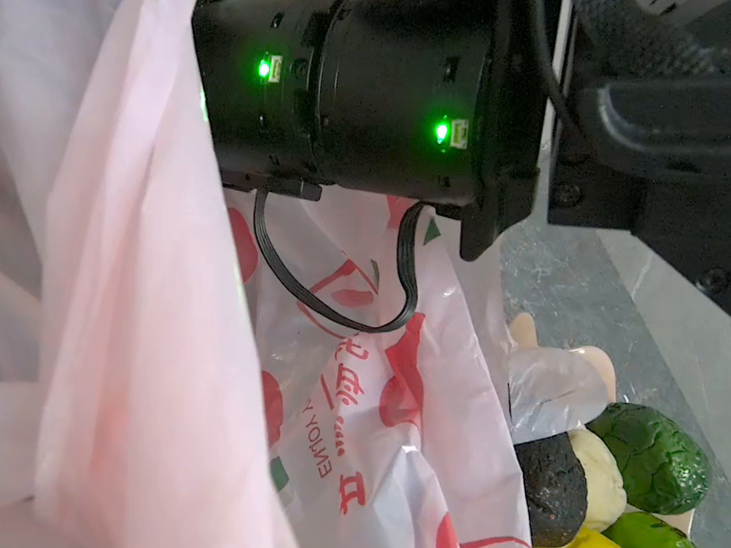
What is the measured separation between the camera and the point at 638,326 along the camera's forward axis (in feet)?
2.485

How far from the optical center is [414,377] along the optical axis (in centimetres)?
20.9

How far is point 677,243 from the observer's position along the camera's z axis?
0.127 m

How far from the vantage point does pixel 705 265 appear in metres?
0.130

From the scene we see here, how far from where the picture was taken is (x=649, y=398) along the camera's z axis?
2.142ft

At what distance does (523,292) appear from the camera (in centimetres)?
56.2

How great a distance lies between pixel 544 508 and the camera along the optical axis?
0.275 meters

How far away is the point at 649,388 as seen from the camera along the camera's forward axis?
26.32 inches

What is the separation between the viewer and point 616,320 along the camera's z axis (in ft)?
2.331

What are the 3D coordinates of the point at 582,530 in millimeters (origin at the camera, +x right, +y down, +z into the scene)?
(119, 136, 315)
